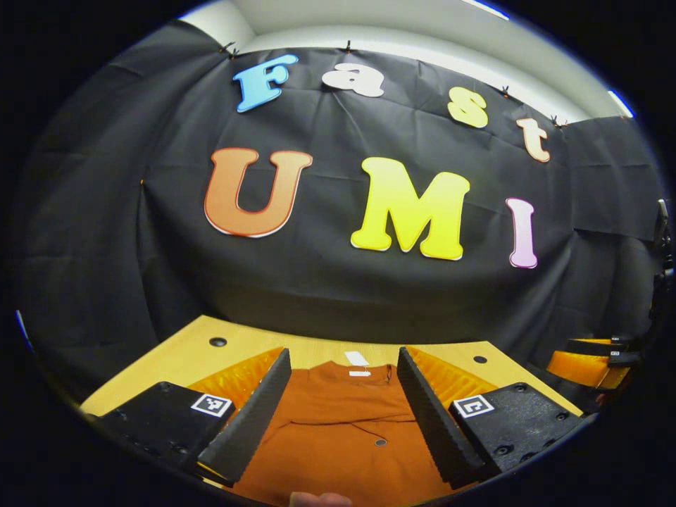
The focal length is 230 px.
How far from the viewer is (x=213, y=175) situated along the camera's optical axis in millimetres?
579

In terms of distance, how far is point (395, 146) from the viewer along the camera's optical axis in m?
0.594

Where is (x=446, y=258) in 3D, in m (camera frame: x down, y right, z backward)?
(0.017, 0.325, -0.620)

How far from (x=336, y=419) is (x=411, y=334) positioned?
0.462 meters

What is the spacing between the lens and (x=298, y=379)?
1.474 ft

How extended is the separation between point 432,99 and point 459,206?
48.6 centimetres

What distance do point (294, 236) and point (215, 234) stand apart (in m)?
0.242

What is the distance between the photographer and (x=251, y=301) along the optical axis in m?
0.643

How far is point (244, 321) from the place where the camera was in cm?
67.6

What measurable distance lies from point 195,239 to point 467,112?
107.5 cm

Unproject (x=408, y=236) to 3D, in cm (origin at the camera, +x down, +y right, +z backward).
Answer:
(-5.4, 19.8, -60.9)

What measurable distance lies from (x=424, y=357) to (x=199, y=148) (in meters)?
0.832

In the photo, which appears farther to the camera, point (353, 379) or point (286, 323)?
point (286, 323)

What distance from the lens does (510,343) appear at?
0.684 m

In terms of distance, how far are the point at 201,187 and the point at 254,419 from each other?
2.336 ft

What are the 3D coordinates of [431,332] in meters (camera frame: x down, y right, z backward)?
(0.304, 0.316, -0.678)

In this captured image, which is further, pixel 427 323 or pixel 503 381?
pixel 427 323

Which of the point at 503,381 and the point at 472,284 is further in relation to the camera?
the point at 472,284

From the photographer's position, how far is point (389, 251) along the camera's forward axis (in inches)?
24.24

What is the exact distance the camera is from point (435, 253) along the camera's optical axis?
0.616 m

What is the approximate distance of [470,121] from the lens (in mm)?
593
